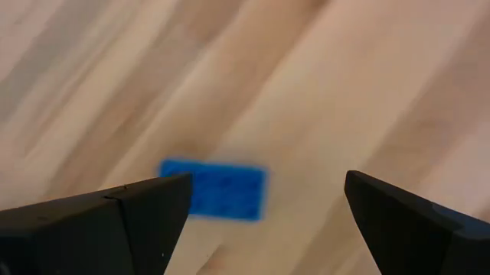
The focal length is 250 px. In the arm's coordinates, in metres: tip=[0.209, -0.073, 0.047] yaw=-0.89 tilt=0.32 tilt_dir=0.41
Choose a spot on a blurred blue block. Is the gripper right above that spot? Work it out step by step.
Blurred blue block: at (214, 189)
Spot straight below the gripper: (253, 162)
Error right in the picture: about -0.027 m
Error up in the picture: about -0.014 m
Picture right, in the arm's axes = (cos(yaw), sin(yaw)) = (cos(-0.89), sin(-0.89)) = (0.629, -0.777)
Picture up, in the arm's axes = (-sin(yaw), cos(yaw)) = (0.777, 0.629)
Move = error right * picture right + error up * picture up = -0.027 * (0.629, -0.777) + (-0.014) * (0.777, 0.629) = (-0.028, 0.012) m
Goal = tip + move = (0.209, -0.073) + (-0.028, 0.012) = (0.181, -0.061) m
Distance to move = sqrt((-0.028)^2 + 0.012^2) = 0.030 m
Lined up (within 0.02 m)? 0.030 >= 0.02, so no
